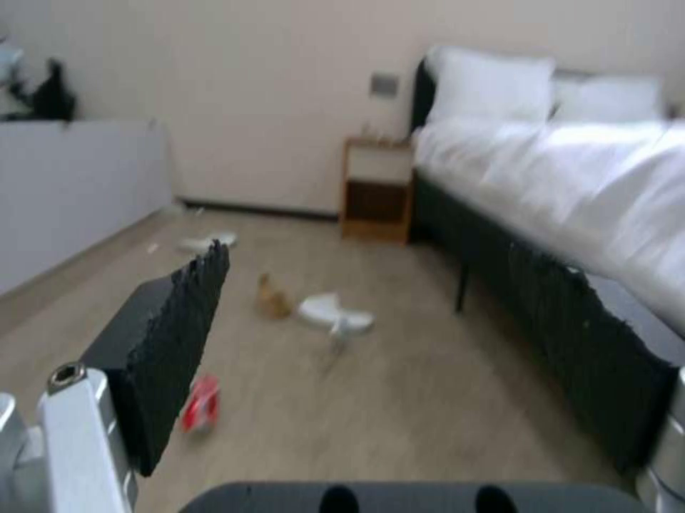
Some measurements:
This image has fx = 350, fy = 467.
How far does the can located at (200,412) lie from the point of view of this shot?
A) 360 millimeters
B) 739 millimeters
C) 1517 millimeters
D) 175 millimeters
B) 739 millimeters
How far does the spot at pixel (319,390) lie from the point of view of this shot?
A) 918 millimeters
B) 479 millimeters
A) 918 millimeters
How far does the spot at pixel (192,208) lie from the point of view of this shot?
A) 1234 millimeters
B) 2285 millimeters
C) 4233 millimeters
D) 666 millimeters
B) 2285 millimeters
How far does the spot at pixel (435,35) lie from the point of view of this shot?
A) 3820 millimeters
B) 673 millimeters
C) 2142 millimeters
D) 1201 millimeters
C) 2142 millimeters
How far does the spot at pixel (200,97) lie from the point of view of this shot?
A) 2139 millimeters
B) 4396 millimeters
A) 2139 millimeters
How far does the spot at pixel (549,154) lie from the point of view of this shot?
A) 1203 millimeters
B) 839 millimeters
B) 839 millimeters
